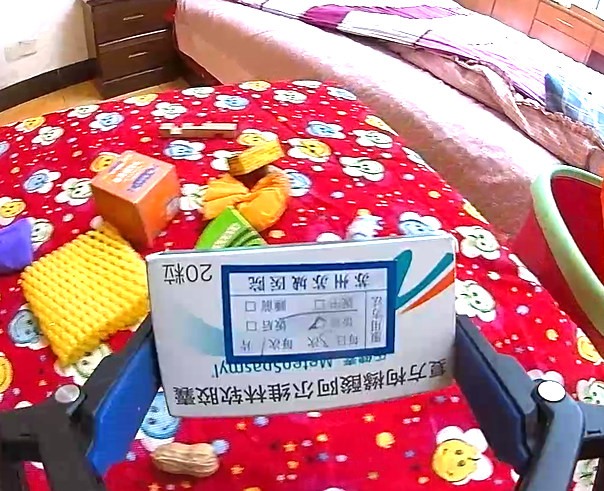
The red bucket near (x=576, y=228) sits thirty-nine centimetres from the camera.
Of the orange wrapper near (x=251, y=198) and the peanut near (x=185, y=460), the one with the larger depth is the orange wrapper.
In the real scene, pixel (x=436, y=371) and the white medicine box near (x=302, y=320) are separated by four centimetres, point to point.
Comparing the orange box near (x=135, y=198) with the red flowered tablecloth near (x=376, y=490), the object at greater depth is the orange box.
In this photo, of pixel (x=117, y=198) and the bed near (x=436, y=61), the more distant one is the bed near (x=436, y=61).
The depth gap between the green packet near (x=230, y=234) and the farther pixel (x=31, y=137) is eight centimetres.
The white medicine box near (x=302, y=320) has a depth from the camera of ten centimetres.
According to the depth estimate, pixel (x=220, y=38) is one hundred eighteen centimetres from the camera.
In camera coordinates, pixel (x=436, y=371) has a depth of ten centimetres.
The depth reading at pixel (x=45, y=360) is seventeen centimetres.
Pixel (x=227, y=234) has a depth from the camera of twenty-four centimetres.
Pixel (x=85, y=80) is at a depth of one hundred sixty-one centimetres.
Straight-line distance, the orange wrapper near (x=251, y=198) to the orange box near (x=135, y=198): eight centimetres.
